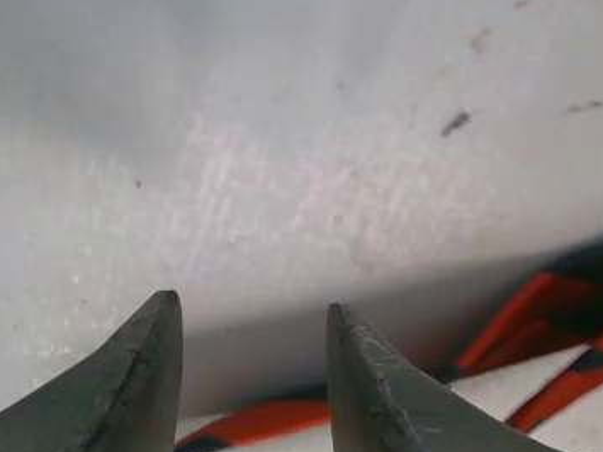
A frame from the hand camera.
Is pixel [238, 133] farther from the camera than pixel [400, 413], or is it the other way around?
pixel [238, 133]
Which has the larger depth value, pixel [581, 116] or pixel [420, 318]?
pixel [420, 318]
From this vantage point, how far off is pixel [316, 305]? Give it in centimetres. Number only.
19.6
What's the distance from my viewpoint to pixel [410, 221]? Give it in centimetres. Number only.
18.4
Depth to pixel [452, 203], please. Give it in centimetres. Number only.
18.4
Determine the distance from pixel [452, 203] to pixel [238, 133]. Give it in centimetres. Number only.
5.8
